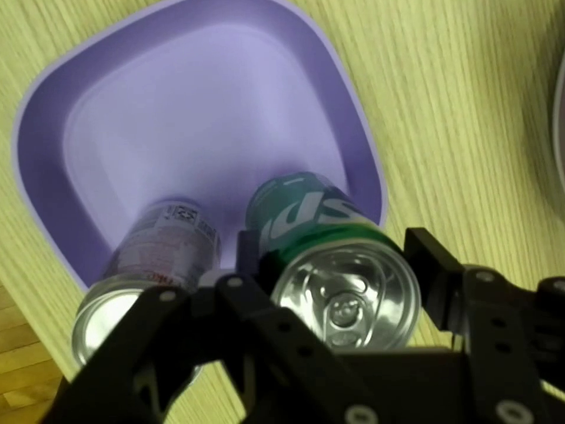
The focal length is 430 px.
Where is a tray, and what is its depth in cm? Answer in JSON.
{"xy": [199, 103], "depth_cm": 24.9}
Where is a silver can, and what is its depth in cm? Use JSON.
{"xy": [168, 251], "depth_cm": 20.1}
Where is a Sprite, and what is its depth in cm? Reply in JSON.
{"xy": [345, 284], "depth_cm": 15.3}
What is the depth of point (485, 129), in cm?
26.1
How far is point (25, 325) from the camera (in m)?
1.153
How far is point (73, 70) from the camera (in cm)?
23.3
